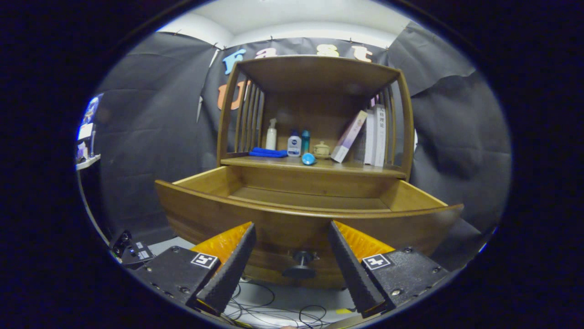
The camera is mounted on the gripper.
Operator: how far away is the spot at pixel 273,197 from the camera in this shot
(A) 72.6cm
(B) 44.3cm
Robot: B
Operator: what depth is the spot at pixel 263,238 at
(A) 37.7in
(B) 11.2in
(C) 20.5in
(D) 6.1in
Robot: D
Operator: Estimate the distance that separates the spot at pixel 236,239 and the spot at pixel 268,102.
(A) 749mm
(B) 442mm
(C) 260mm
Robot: A
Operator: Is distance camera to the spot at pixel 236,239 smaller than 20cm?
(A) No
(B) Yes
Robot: B
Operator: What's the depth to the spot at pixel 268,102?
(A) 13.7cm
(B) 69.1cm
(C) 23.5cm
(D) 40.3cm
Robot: B
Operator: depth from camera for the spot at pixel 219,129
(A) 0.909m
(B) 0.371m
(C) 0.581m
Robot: B
